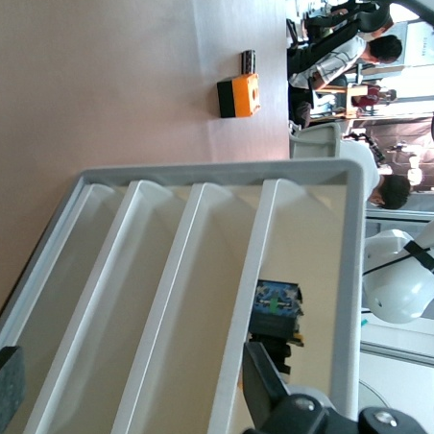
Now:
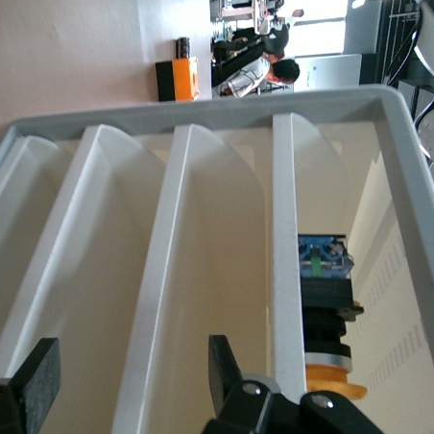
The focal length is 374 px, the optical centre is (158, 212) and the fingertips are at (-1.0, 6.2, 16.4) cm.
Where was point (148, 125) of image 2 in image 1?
[175, 180]
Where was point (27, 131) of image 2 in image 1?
[92, 179]
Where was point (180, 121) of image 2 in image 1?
[197, 179]
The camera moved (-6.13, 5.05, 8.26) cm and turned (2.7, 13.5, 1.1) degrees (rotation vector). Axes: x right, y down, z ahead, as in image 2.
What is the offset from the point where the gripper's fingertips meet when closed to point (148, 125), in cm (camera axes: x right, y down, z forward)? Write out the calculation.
In image 1: (175, 180)
Lens distortion: small
Corrected for the turn = (175, 180) rotated by (-2.7, -13.5, -1.1) degrees = (86, 198)
Shift in y = 198 - 125 = 73 px
Pixels from centre = 198 - 212 = -14 px
Depth = (focal length * move down - pixels from centre * move ahead) / shift = (374 * 5.05 - (-14) * 8.26) / 73 = (1888.7 - (-115.64)) / 73 = 2004.34 / 73 = 27.5 cm
Right of the camera = (x - centre x) * depth / focal length = (148 - 158) * 27.5 / 374 = -0.7 cm
Down from the camera = (y - centre y) * depth / focal length = (125 - 212) * 27.5 / 374 = -6.4 cm
From the fingertips = (right, down, depth) - fingertips = (-0.7, -6.4, 27.5) - (-1.0, 6.2, 16.4) = (0.3, -12.6, 11.1) cm
Would the fingertips close on that exact spot? no
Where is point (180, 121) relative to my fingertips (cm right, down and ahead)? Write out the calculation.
In image 1: (197, 179)
Lens distortion: small
Corrected for the turn = (197, 179) rotated by (-2.7, -13.5, -1.1) degrees = (108, 197)
Shift in y = 197 - 121 = 76 px
Pixels from centre = 197 - 212 = -15 px
Depth = (focal length * move down - pixels from centre * move ahead) / shift = (374 * 5.05 - (-15) * 8.26) / 76 = (1888.7 - (-123.9)) / 76 = 2012.6 / 76 = 26.5 cm
Right of the camera = (x - centre x) * depth / focal length = (180 - 158) * 26.5 / 374 = 1.6 cm
Down from the camera = (y - centre y) * depth / focal length = (121 - 212) * 26.5 / 374 = -6.4 cm
From the fingertips = (right, down, depth) - fingertips = (1.6, -6.4, 26.5) - (-1.0, 6.2, 16.4) = (2.6, -12.6, 10.1) cm
Would the fingertips close on that exact spot? no
